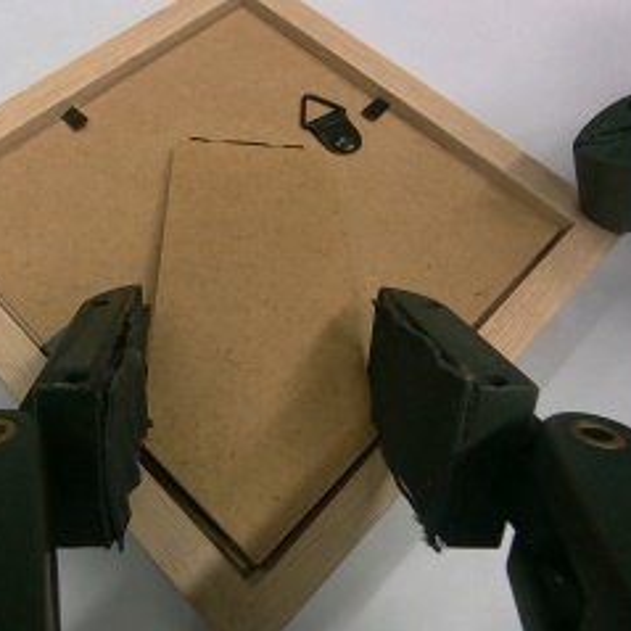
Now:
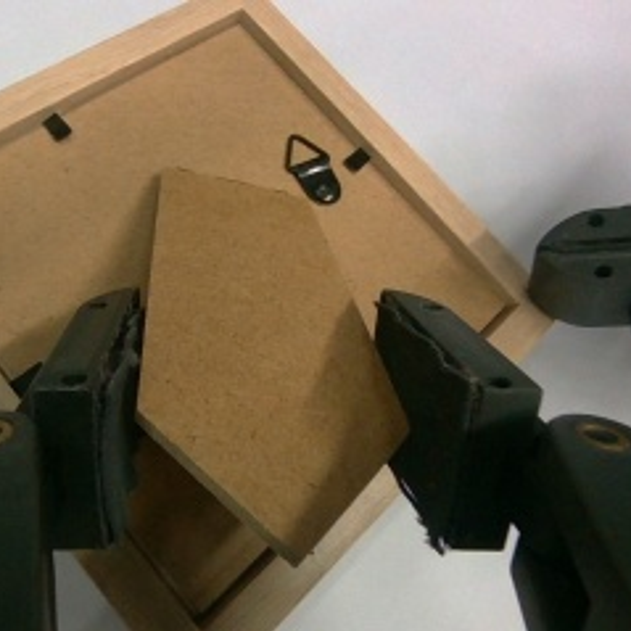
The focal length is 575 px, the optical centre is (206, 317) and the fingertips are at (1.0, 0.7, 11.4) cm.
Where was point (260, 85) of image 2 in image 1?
[268, 56]
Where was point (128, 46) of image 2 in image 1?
[136, 38]
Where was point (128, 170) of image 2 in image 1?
[144, 147]
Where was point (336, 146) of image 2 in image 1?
[352, 99]
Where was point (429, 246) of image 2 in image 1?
[463, 181]
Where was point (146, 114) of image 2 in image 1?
[158, 96]
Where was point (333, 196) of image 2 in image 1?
[354, 145]
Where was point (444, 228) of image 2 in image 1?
[478, 159]
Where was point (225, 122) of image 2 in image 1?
[237, 93]
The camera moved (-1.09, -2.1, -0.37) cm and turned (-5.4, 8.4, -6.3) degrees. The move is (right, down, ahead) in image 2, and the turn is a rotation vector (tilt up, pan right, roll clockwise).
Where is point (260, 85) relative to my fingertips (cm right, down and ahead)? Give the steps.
In image 1: (268, 56)
Lens distortion: small
With the camera's turn undone = (268, 56) rotated by (5.4, -8.4, 6.3) degrees = (217, -6)
Parallax in y = -6 - 85 = -91 px
Pixels from centre = -6 - 317 = -323 px
Depth = (focal length * move down - pixels from centre * move ahead) / parallax = (575 * (-2.1) - (-323) * (-0.37)) / (-91) = (-1207.5 - 119.51) / (-91) = -1327.01 / (-91) = 14.6 cm
Right of the camera = (x - centre x) * depth / focal length = (260 - 206) * 14.6 / 575 = 1.4 cm
Down from the camera = (y - centre y) * depth / focal length = (85 - 317) * 14.6 / 575 = -5.9 cm
Offset = (right, down, depth) - fingertips = (1.4, -5.9, 14.6) - (1.0, 0.7, 11.4) = (0.4, -6.6, 3.2) cm
Between the fingers? no
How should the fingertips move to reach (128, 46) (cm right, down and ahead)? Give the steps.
In image 1: (136, 38)
Lens distortion: small
With the camera's turn undone = (136, 38) rotated by (5.4, -8.4, 6.3) degrees = (79, -52)
Parallax in y = -52 - 46 = -98 px
Pixels from centre = -52 - 317 = -369 px
Depth = (focal length * move down - pixels from centre * move ahead) / parallax = (575 * (-2.1) - (-369) * (-0.37)) / (-98) = (-1207.5 - 136.53) / (-98) = -1344.03 / (-98) = 13.7 cm
Right of the camera = (x - centre x) * depth / focal length = (128 - 206) * 13.7 / 575 = -1.9 cm
Down from the camera = (y - centre y) * depth / focal length = (46 - 317) * 13.7 / 575 = -6.5 cm
Offset = (right, down, depth) - fingertips = (-1.9, -6.5, 13.7) - (1.0, 0.7, 11.4) = (-2.9, -7.2, 2.3) cm
Between the fingers? no
